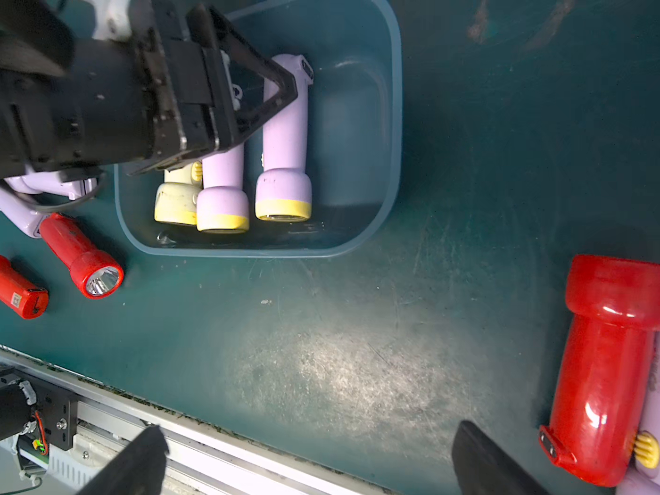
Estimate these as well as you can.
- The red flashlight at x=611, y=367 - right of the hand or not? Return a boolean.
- True
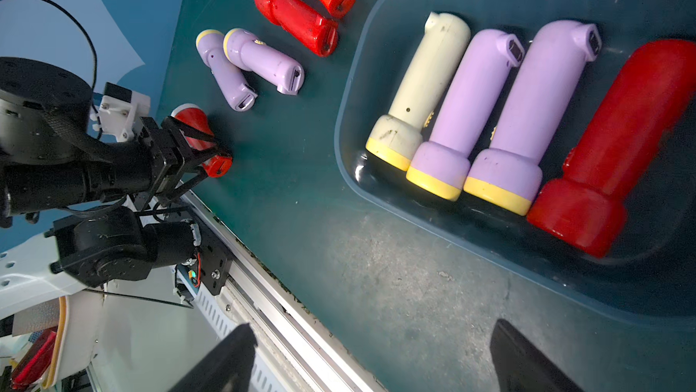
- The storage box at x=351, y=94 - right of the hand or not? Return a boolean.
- False
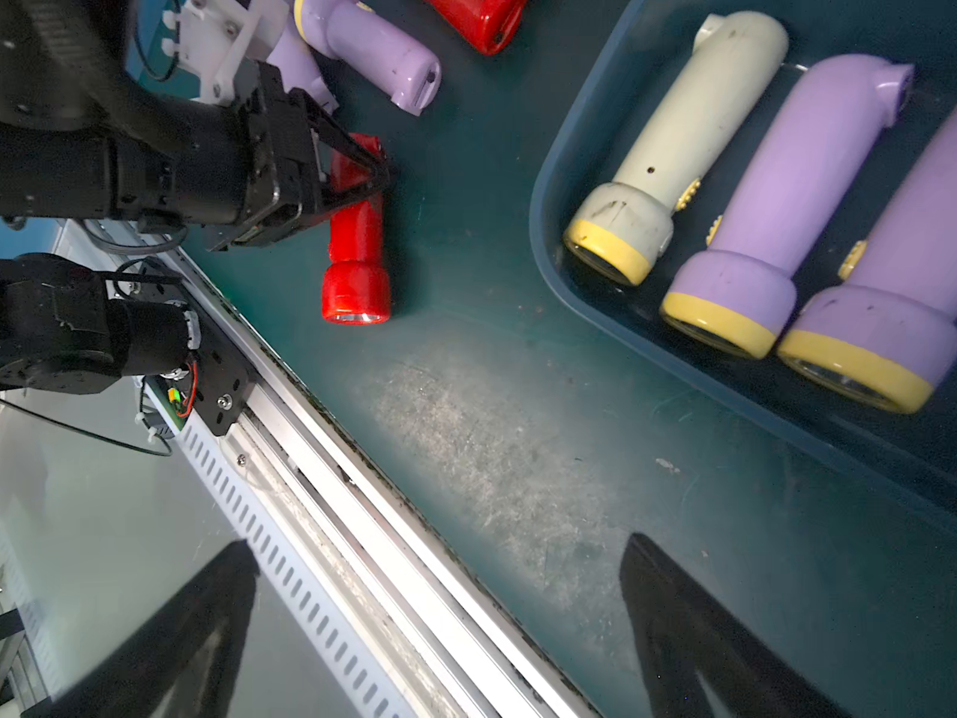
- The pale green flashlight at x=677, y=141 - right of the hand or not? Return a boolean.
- True
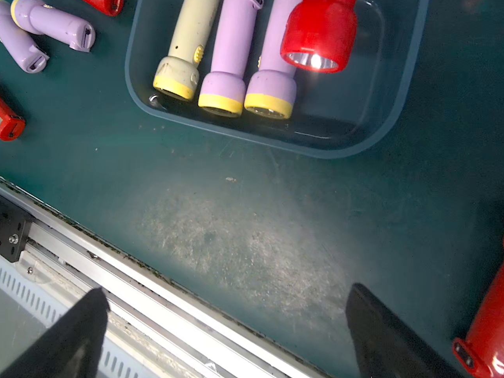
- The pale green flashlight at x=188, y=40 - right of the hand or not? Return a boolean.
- False
